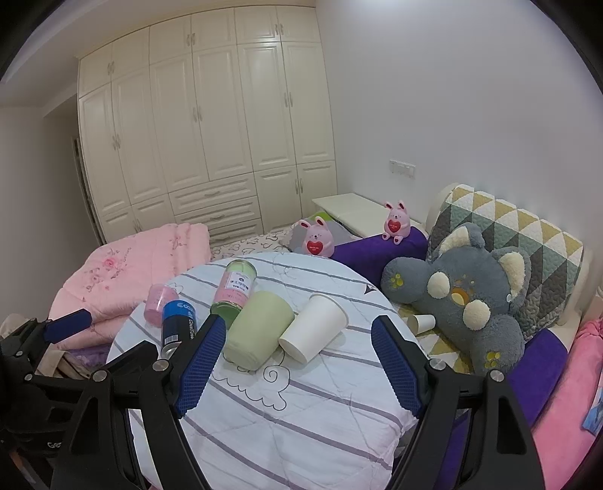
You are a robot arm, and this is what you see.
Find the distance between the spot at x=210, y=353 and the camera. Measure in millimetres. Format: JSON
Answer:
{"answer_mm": 95}
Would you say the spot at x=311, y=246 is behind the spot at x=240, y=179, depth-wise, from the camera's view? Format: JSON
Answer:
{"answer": false}
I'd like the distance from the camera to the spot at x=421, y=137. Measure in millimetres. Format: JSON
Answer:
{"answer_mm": 1019}
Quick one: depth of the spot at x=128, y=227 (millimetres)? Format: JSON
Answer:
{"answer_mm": 1728}
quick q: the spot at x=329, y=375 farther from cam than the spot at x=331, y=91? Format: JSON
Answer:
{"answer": false}
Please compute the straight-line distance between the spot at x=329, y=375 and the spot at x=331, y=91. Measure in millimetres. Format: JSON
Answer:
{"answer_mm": 2195}
